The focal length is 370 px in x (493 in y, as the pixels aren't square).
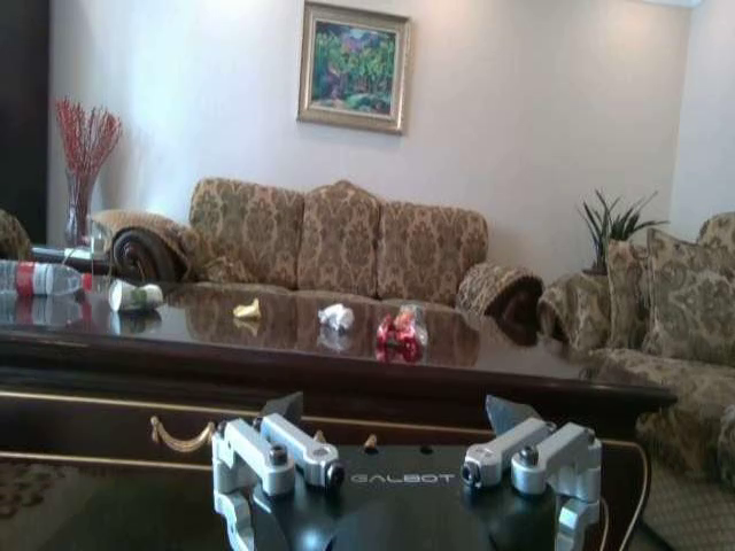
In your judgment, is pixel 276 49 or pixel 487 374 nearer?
pixel 487 374

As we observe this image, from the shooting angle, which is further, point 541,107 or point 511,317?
point 541,107

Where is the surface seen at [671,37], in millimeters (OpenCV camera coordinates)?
(2331, -1416, 2914)

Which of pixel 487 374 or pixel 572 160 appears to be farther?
pixel 572 160

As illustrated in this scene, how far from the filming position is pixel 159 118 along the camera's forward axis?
8.986 ft

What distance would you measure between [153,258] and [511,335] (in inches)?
68.16

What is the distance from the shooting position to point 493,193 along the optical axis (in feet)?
9.45

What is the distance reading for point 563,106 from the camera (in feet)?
9.48

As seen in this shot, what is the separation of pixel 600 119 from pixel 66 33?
402.8 cm

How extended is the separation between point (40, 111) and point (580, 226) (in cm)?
402.9

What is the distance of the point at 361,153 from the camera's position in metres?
2.83

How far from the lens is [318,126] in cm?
280.4

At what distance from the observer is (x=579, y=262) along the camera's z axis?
113.10 inches

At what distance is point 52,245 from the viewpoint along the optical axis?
2.73 m

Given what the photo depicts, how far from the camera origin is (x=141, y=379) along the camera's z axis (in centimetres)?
71.7

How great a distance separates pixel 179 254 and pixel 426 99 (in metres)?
1.92

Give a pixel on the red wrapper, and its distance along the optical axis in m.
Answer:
(397, 333), 0.869 m

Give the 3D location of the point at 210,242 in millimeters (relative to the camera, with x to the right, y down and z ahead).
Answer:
(-945, -159, 2163)
